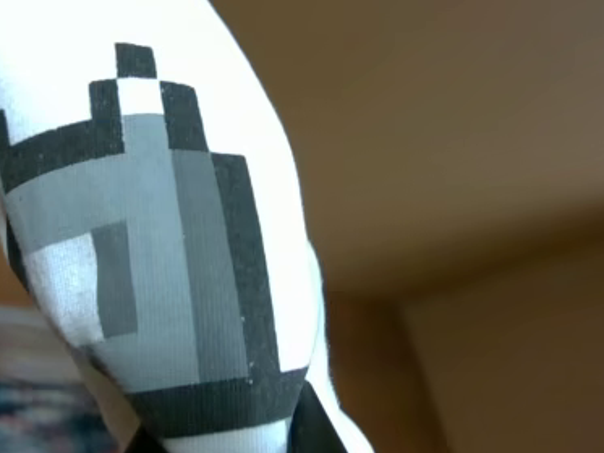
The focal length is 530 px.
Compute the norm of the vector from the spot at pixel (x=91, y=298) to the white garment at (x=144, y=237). 1.0cm.
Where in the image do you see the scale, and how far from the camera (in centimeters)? Not found.
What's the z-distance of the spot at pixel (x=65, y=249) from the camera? 6.5cm.
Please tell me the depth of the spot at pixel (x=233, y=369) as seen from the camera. 6.6cm.
